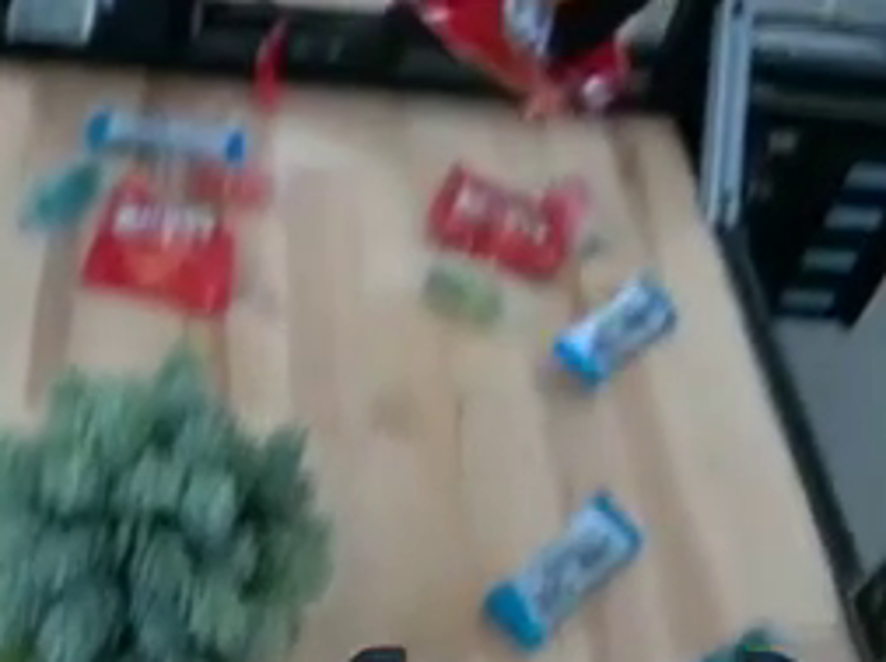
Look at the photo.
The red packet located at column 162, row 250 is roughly 0.076 meters across.
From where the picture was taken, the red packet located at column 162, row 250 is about 0.623 meters away.
